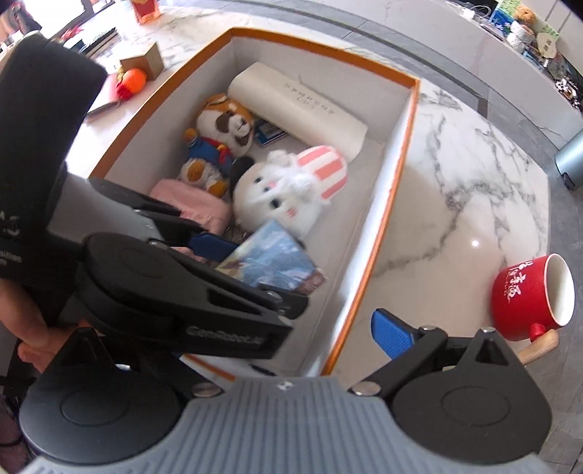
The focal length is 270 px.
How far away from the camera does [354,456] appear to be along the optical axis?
36mm

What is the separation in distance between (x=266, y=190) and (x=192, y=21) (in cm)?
52.9

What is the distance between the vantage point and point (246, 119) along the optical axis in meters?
0.263

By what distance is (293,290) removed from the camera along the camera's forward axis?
0.587ft

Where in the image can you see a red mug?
(531,294)

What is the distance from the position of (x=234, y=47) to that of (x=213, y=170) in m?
0.159

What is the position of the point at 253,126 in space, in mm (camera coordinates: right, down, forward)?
(-37, -129, 275)

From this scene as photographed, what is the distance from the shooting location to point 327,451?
38 millimetres

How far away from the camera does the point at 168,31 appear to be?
1.351 feet

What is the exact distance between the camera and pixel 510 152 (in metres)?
0.341

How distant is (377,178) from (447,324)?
0.589ft

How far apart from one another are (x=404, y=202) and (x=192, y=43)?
464mm

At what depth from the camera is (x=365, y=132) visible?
0.283 metres

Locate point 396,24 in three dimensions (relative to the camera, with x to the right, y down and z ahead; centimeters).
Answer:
(60.7, -122.2, 104.9)

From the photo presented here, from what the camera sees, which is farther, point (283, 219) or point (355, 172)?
point (355, 172)

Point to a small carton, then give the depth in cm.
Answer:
(143, 61), 31.1 cm

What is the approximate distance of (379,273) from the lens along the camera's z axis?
10.56 inches

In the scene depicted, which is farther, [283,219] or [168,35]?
[168,35]

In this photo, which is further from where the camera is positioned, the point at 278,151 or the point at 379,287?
the point at 379,287

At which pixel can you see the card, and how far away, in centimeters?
[266,260], 19.2 centimeters
